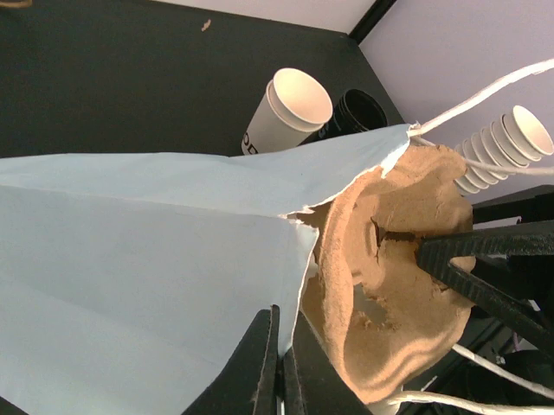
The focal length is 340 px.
Between the spot at (127, 80) and the spot at (531, 233), the nearer to the camera turns out to be the spot at (531, 233).
Between the spot at (376, 400) and the spot at (419, 79), the nearer to the camera turns out to be the spot at (376, 400).
Between the spot at (427, 331) and the spot at (235, 53), the nearer to the camera turns out to be the spot at (427, 331).
In camera coordinates, the spot at (66, 103) has a depth of 402 mm.
